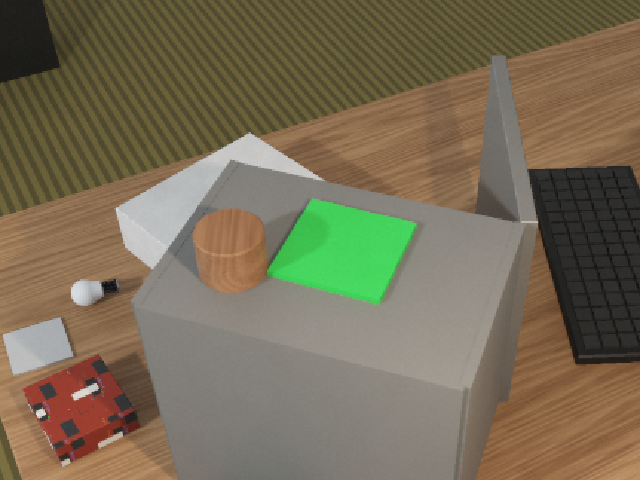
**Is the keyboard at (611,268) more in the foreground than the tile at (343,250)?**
No.

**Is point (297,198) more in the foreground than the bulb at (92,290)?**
Yes.

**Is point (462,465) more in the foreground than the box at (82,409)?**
Yes.

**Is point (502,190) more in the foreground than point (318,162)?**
Yes.

